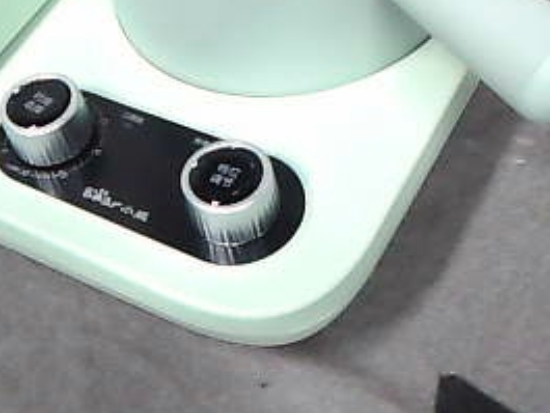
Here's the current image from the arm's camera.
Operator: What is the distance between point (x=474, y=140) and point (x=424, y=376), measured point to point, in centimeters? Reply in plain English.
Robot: The distance separating point (x=474, y=140) and point (x=424, y=376) is roughly 11.4 cm.
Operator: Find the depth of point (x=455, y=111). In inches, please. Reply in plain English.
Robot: In camera coordinates, point (x=455, y=111) has a depth of 14.7 in.
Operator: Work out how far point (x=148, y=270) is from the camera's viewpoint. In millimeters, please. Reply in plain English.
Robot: In camera coordinates, point (x=148, y=270) has a depth of 331 mm.
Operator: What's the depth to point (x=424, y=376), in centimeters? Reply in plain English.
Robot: Point (x=424, y=376) is at a depth of 35.6 cm.
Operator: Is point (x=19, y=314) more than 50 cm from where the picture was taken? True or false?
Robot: False.
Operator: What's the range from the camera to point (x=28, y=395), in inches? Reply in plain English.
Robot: The camera is separated from point (x=28, y=395) by 14.4 in.
